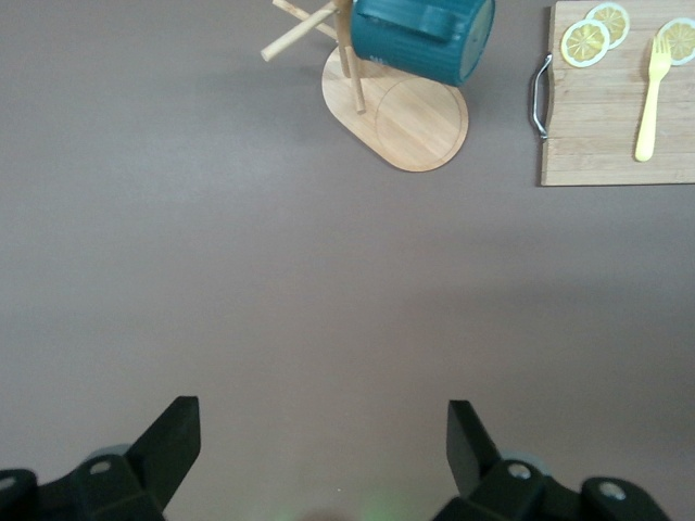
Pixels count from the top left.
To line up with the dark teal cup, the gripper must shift right.
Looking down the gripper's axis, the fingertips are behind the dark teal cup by seven inches.
